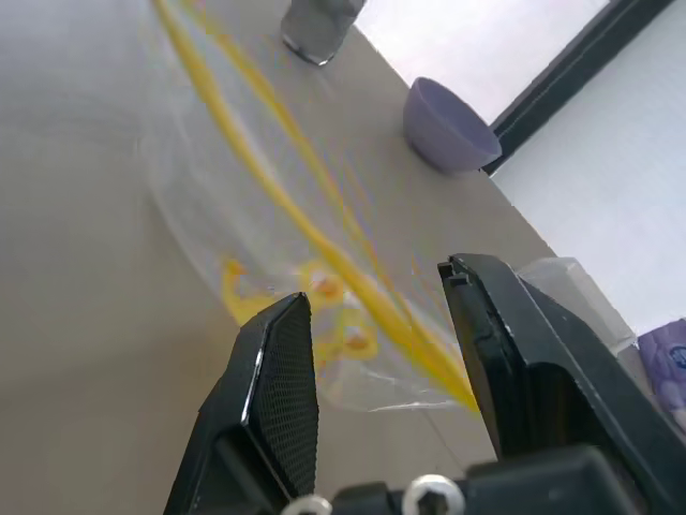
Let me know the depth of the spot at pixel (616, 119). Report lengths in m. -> 0.699 metres
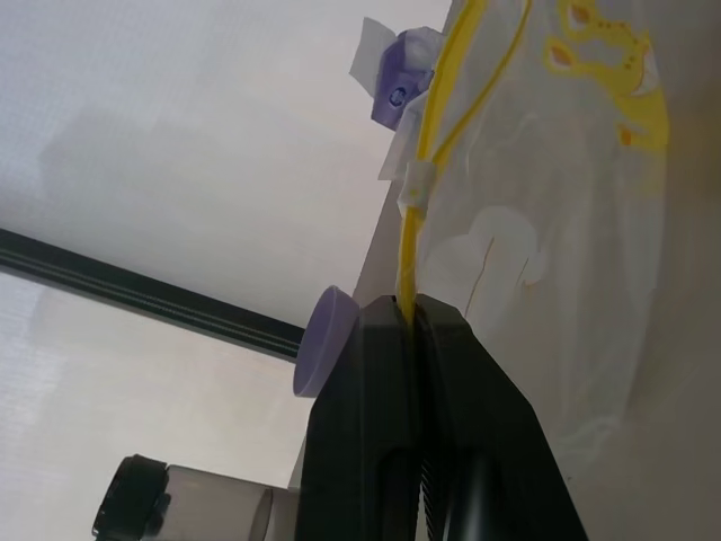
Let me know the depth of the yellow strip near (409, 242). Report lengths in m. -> 0.090 metres
